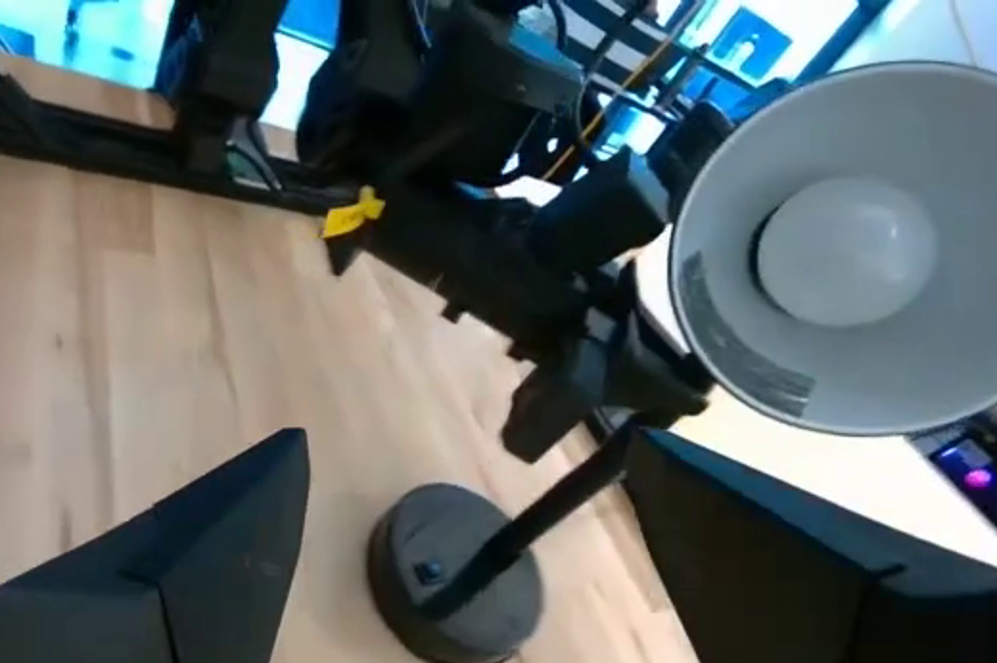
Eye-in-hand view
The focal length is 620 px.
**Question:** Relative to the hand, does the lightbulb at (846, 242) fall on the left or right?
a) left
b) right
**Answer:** b

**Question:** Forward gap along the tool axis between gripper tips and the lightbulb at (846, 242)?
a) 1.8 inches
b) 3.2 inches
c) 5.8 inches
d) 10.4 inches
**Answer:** c

